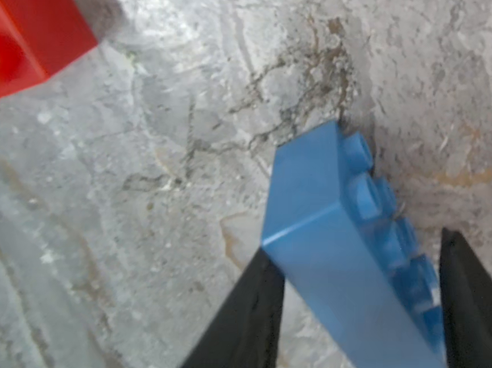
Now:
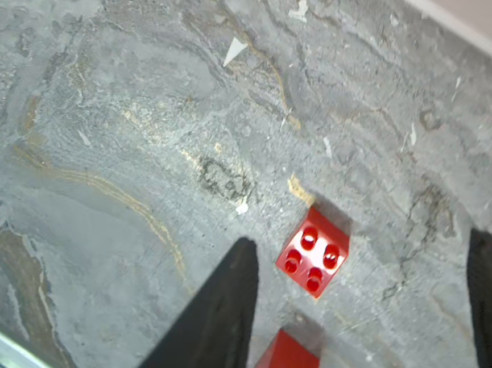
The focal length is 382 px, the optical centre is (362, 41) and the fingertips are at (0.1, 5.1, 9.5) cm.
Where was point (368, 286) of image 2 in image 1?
[99, 152]
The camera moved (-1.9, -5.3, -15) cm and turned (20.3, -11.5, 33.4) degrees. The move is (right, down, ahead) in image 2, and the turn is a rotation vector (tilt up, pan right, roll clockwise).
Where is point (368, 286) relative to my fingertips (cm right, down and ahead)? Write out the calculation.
In image 1: (99, 152)
Lens distortion: small, but non-square pixels can throw off triangulation
Depth by eye ≈ 24.3 cm
Right of the camera ≈ 0.4 cm
Down from the camera ≈ 14.6 cm
Offset = (right, down, depth) - fingertips = (0.4, 14.6, 24.3) - (0.1, 5.1, 9.5) = (0.3, 9.5, 14.8) cm
Between the fingers? no
